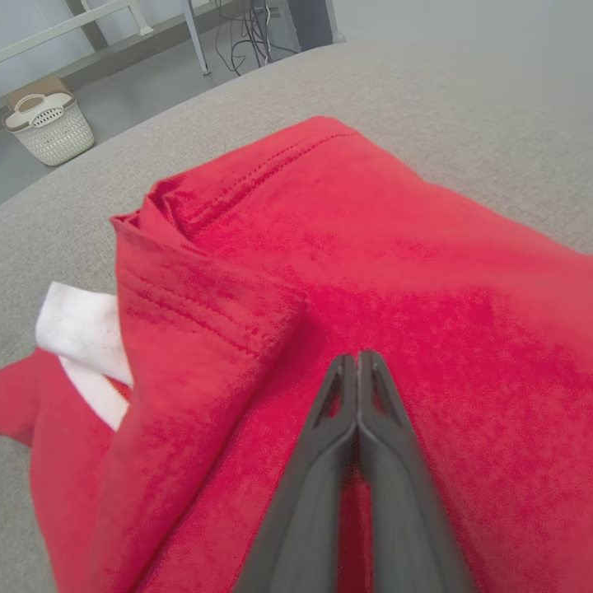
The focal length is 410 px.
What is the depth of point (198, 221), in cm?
15.1
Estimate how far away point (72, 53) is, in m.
1.46
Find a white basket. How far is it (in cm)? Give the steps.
Location: (49, 126)
Edge pixels: (28, 150), (75, 103)
Size in pixels = sqrt((75 - 28)**2 + (150 - 103)**2) = 66 px
True size ~ 17.8 cm
Distance = focal length * true size / size in pixels = 410 * 17.8 / 66 = 110.6 cm
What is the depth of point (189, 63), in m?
1.42
